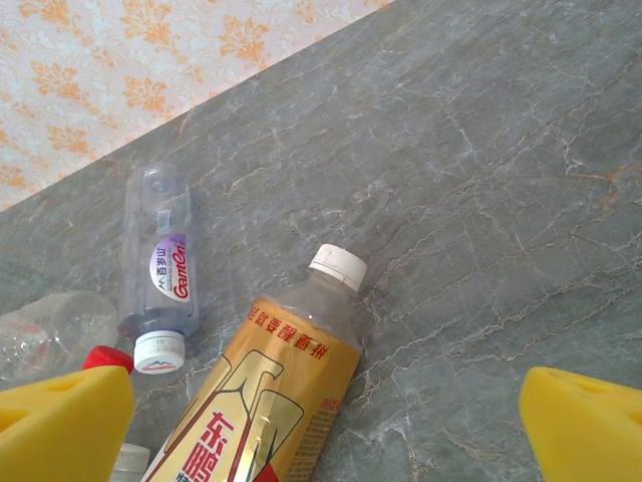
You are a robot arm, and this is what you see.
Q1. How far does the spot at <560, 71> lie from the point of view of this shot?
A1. 254 millimeters

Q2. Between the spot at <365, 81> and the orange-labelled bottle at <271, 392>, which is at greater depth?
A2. the spot at <365, 81>

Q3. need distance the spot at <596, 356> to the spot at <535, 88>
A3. 173 millimeters

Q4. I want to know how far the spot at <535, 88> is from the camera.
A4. 256 millimeters

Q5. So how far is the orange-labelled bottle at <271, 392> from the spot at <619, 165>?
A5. 216 millimeters

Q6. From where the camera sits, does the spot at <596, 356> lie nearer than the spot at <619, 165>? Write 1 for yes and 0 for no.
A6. 1

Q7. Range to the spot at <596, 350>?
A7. 178 millimeters

